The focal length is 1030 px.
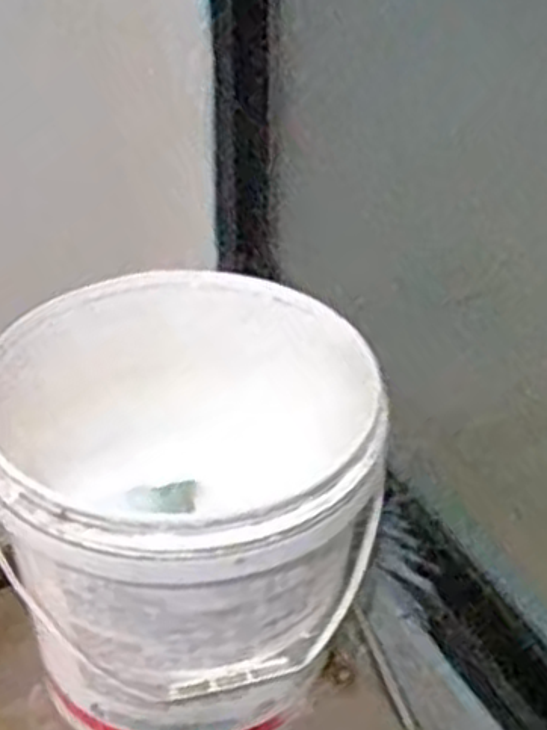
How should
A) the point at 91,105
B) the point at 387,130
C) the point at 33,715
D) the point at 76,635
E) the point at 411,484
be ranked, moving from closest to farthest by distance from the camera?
1. the point at 76,635
2. the point at 33,715
3. the point at 411,484
4. the point at 387,130
5. the point at 91,105

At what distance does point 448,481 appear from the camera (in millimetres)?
958

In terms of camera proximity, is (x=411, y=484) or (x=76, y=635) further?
(x=411, y=484)

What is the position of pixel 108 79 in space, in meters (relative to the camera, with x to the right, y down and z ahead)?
(-0.207, -0.351, 1.326)

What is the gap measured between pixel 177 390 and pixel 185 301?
9.8cm

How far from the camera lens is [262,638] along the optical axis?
0.759 meters

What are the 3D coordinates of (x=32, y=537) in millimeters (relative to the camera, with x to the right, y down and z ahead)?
(-165, 118, 692)

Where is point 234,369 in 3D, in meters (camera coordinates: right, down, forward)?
(-0.034, 0.005, 0.921)

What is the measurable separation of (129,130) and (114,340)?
0.645 m

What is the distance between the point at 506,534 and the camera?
95.5cm

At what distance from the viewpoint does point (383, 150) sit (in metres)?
1.098

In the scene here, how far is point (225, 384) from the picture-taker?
36.58 inches

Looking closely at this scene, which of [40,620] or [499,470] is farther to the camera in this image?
[499,470]

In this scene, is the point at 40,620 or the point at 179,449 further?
the point at 179,449

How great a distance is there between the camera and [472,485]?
953 mm

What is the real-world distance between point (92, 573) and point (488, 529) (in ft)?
1.361

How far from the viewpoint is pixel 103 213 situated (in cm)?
154.6

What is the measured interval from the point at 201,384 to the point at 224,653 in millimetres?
263

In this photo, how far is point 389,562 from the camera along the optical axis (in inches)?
38.79

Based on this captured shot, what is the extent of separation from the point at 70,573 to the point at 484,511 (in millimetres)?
416

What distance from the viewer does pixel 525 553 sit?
0.957 meters

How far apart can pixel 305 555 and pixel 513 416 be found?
294 mm

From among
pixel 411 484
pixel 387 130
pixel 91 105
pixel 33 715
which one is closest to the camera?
pixel 33 715
